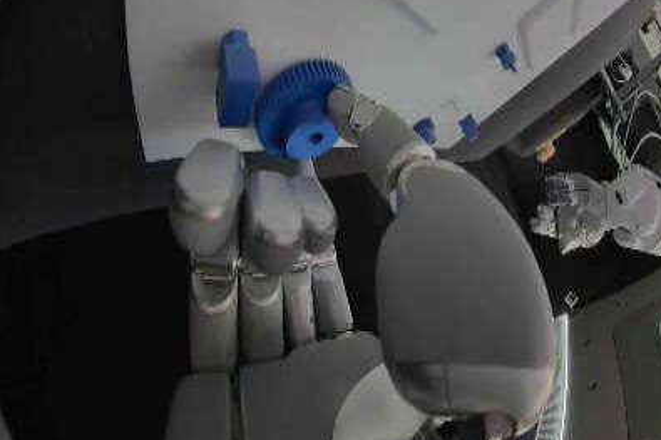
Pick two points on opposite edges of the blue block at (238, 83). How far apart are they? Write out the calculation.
Real size ~ 3.0 cm
Edges: (238, 30), (238, 127)
Size in pixels = 127 - 30 = 97 px
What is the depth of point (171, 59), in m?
0.064
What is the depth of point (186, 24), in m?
0.057
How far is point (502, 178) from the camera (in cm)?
216.0
